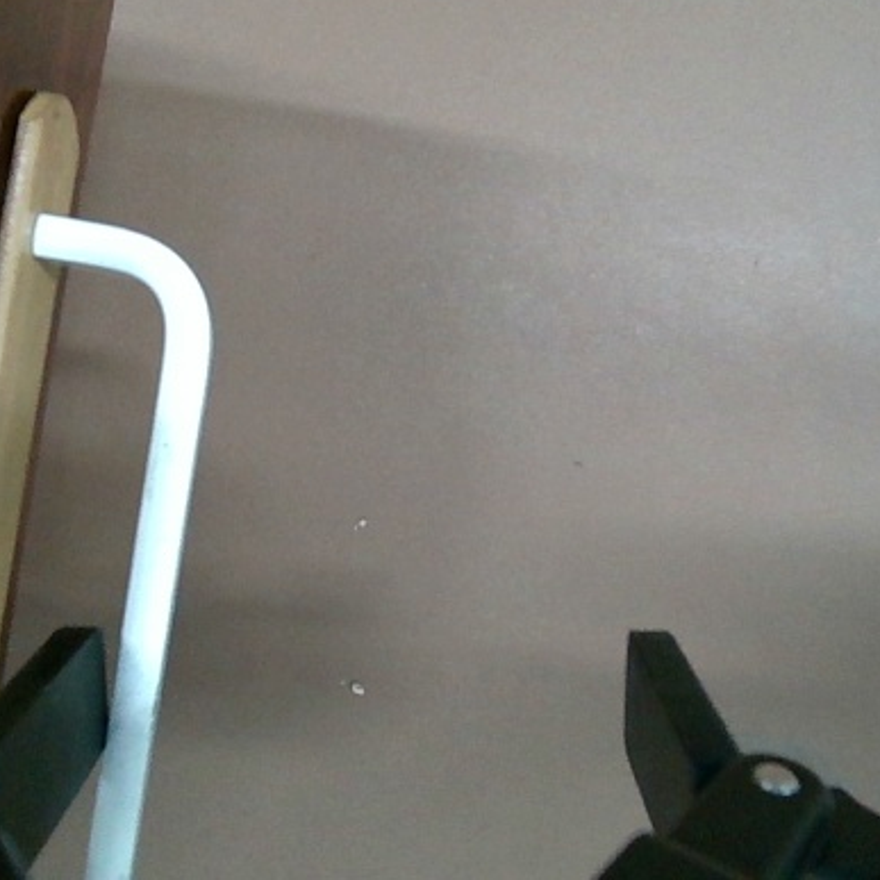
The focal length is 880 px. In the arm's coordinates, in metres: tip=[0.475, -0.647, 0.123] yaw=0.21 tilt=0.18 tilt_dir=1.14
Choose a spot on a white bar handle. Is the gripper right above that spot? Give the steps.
White bar handle: pixel (69, 242)
Going straight down, the gripper lands at: (352, 552)
Gap right in the picture ≈ -0.046 m
Gap up in the picture ≈ 0.078 m
Picture right, in the arm's axes = (cos(yaw), sin(yaw)) = (cos(0.21), sin(0.21)) = (0.978, 0.208)
Picture up, in the arm's axes = (-sin(yaw), cos(yaw)) = (-0.208, 0.978)
Move = gap right * picture right + gap up * picture up = -0.046 * (0.978, 0.208) + 0.078 * (-0.208, 0.978) = (-0.061, 0.067) m
Target = tip + move = (0.475, -0.647) + (-0.061, 0.067) = (0.414, -0.580) m
Distance to move = sqrt((-0.061)^2 + 0.067^2) = 0.091 m
Lined up (within 0.02 m)? 0.091 >= 0.02, so no
